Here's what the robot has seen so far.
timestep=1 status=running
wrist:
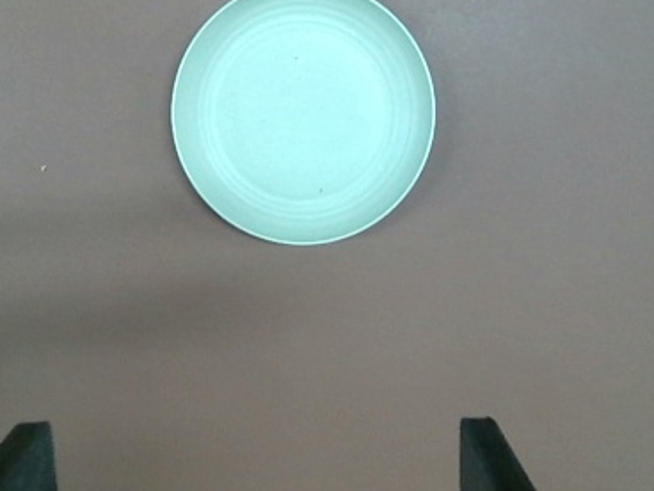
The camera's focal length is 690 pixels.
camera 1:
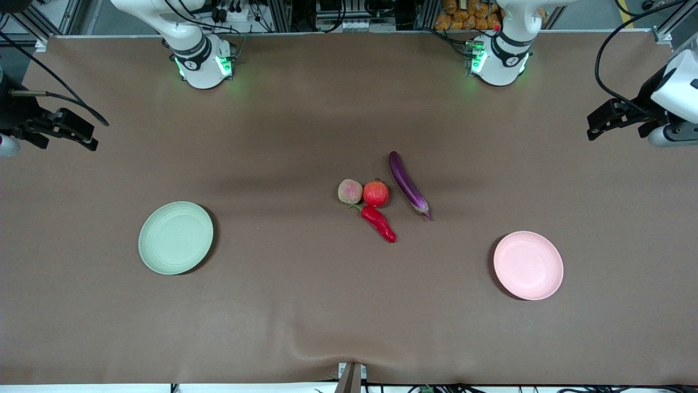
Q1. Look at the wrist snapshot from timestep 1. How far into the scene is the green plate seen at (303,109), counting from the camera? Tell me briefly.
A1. Estimated at 59.9 centimeters.

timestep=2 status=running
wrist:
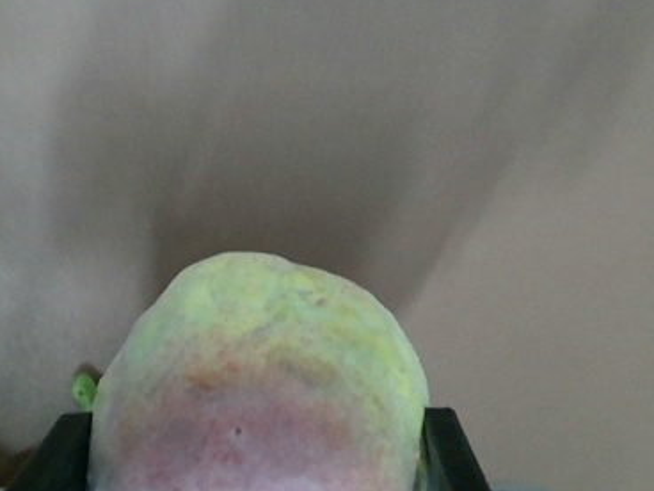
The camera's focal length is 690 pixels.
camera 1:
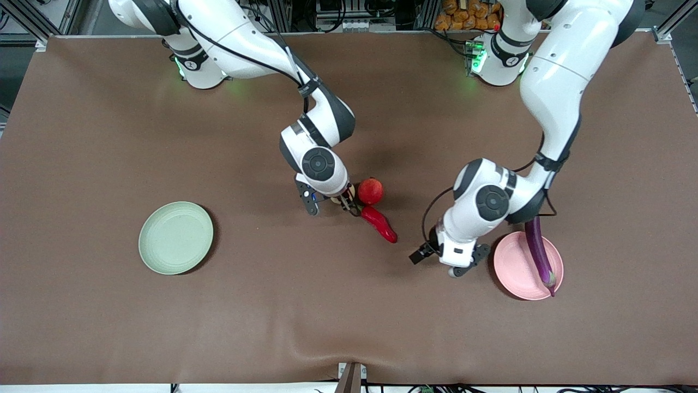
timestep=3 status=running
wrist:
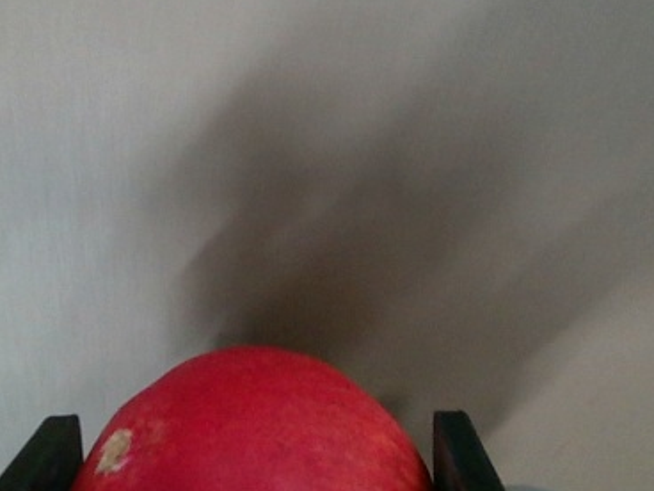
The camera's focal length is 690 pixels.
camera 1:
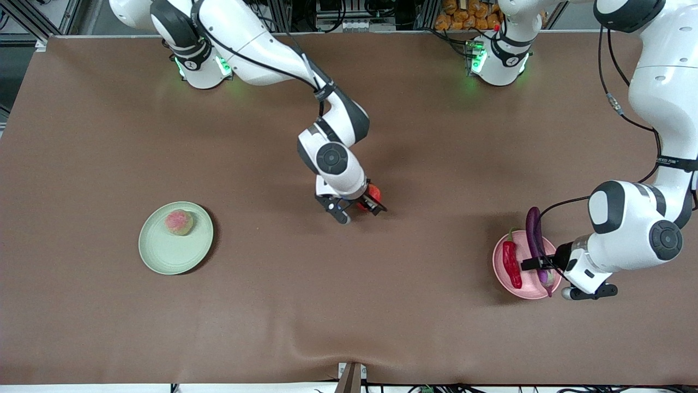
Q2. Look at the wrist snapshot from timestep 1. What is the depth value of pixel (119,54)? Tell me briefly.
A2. 58.8 centimeters or so.

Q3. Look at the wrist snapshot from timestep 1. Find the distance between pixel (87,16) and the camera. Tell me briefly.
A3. 58.0 centimeters from the camera.

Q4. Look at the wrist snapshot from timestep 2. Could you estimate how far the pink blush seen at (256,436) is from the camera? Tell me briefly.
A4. It's 13.2 centimeters away.

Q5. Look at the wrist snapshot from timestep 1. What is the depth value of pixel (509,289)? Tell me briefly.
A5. Close to 64.1 centimeters.

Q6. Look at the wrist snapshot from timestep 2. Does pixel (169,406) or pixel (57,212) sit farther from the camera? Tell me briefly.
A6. Pixel (57,212).

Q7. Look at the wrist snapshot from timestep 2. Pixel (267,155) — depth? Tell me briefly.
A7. The camera is 17.8 centimeters from pixel (267,155).

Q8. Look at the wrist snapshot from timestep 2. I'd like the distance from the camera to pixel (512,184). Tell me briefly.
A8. It's 19.5 centimeters away.

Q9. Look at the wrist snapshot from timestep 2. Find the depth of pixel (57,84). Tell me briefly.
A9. Maybe 16.2 centimeters.

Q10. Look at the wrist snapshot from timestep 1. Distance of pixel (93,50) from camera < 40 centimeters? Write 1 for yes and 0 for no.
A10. 0

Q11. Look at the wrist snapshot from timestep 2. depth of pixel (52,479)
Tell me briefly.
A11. Pixel (52,479) sits about 12.8 centimeters away.

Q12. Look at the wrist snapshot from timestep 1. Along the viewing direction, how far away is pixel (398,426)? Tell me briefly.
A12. It's 66.3 centimeters away.

